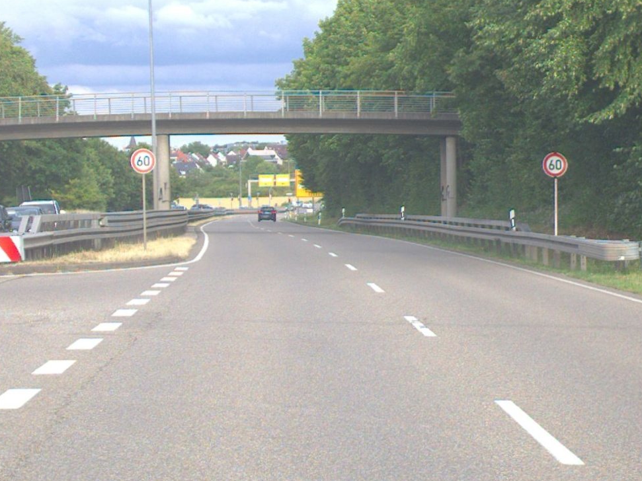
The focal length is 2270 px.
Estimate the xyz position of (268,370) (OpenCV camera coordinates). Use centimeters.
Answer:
(-46, 113, 1971)

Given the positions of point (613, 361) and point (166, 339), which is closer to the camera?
point (613, 361)

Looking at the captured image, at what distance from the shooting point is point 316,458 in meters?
13.2

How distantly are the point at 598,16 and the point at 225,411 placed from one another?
108ft

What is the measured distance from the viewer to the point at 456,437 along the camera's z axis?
47.6 feet

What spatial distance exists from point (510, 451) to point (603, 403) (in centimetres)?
338

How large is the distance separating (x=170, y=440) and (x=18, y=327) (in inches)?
485

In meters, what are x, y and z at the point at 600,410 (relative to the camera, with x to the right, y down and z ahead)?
(2.00, 1.21, 16.27)

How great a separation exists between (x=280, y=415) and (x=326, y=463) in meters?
2.77

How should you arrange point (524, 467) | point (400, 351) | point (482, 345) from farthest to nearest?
point (482, 345) → point (400, 351) → point (524, 467)

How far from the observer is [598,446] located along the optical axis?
1404 cm

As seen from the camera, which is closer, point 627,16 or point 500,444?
point 500,444

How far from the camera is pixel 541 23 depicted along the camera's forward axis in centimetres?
4852

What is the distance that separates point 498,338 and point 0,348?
541cm

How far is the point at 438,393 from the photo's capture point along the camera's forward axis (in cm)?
1770

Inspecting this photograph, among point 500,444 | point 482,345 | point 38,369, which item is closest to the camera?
point 500,444

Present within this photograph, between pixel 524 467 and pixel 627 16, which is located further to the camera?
pixel 627 16

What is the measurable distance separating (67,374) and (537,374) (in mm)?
4015

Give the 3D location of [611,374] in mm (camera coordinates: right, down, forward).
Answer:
(2485, 1142, 19412)

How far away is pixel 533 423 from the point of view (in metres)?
15.4

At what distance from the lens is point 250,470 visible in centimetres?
1262

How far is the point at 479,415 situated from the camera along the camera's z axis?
15807 mm

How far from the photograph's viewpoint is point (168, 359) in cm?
2084
